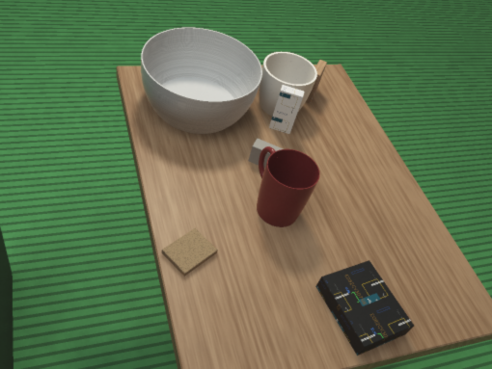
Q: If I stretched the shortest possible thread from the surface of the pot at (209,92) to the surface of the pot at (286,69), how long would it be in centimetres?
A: Around 1.1 centimetres.
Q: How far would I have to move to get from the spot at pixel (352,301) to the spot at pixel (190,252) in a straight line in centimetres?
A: Around 25.6 centimetres.
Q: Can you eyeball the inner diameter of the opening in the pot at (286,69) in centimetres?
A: Around 10.2 centimetres.
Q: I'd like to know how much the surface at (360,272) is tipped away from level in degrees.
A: Around 0 deg.
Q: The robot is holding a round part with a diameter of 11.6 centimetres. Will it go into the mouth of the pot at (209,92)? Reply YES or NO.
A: YES.
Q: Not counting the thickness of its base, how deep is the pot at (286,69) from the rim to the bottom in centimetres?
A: Around 9.1 centimetres.
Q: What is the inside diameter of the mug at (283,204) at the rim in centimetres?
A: Around 8.5 centimetres.
